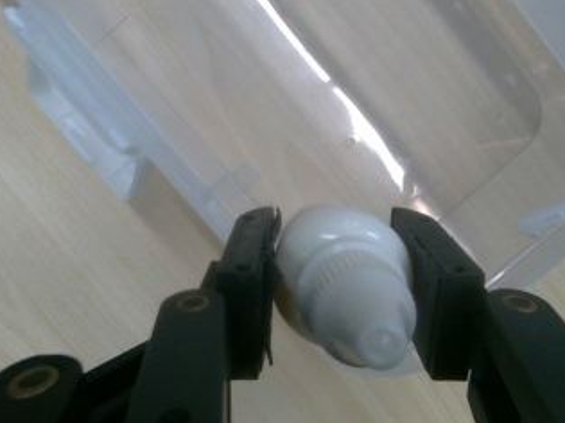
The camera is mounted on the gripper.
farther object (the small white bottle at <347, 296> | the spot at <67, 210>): the spot at <67, 210>
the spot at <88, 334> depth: 9.9 inches
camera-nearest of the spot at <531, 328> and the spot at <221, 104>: the spot at <531, 328>
